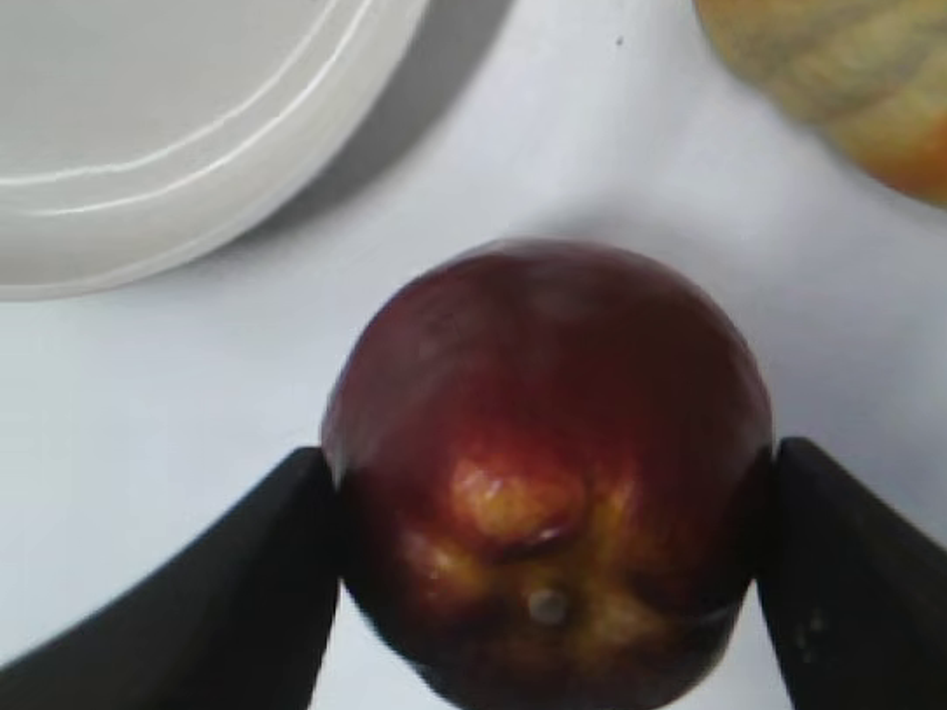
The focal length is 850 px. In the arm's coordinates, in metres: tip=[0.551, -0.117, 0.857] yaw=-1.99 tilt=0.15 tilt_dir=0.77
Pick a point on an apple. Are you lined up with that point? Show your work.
Apple: pixel (546, 483)
Going straight down, the gripper lands at: (554, 517)
Gap right in the image: about 0.001 m
Gap up in the image: about 0.017 m
Image right, in the arm's axes = (cos(yaw), sin(yaw)) = (cos(-1.99), sin(-1.99)) = (-0.407, -0.913)
Image up, in the arm's axes = (-sin(yaw), cos(yaw)) = (0.913, -0.407)
Move = gap right * image right + gap up * image up = 0.001 * (-0.407, -0.913) + 0.017 * (0.913, -0.407) = (0.015, -0.008) m
New position = tip + move = (0.551, -0.117) + (0.015, -0.008) = (0.566, -0.125) m
Length of the move = sqrt(0.015^2 + (-0.008)^2) = 0.017 m
Lined up (within 0.02 m)? 0.017 < 0.02, so yes
